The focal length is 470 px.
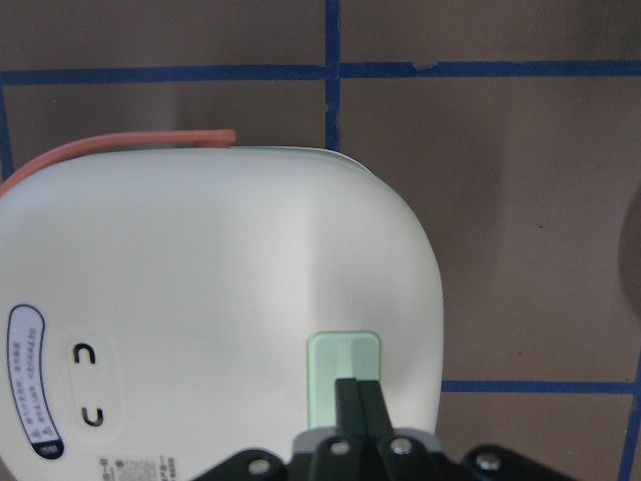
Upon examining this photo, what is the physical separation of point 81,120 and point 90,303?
22.1 centimetres

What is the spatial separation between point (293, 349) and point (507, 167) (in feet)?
0.774

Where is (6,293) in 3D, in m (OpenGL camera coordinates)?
(-0.115, -0.019, -0.168)

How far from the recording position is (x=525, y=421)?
1.230 ft

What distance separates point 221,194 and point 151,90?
209 millimetres

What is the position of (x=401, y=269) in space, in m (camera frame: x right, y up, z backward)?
(0.028, -0.010, -0.165)

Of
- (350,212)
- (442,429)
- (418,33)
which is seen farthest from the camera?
(442,429)

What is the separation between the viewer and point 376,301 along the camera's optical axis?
0.163m

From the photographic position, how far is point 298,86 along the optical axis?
324 millimetres

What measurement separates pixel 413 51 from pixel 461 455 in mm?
318

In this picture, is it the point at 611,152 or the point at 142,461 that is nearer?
the point at 142,461

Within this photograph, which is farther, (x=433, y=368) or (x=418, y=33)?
(x=418, y=33)

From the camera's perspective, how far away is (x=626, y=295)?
34.8cm

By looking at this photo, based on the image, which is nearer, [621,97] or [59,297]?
[59,297]

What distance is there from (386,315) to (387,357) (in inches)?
0.61

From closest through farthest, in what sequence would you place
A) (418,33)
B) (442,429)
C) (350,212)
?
(350,212) → (418,33) → (442,429)

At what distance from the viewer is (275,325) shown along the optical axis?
0.163 m

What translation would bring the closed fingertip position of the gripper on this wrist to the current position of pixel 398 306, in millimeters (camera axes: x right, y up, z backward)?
(15, 35, -4)

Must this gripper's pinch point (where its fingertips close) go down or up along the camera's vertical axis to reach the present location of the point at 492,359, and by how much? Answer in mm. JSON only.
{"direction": "down", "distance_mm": 35}

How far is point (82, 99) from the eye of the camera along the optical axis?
332mm

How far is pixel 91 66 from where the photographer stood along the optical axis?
0.327 metres

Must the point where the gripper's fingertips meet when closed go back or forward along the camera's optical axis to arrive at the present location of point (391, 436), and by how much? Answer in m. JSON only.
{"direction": "back", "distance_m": 0.042}

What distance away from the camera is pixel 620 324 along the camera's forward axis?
13.92 inches

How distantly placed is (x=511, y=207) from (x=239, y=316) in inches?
9.64

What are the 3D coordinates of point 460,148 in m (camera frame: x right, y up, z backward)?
(0.097, 0.065, -0.329)

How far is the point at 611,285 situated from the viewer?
0.347m

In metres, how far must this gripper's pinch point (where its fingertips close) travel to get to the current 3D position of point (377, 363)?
0.017
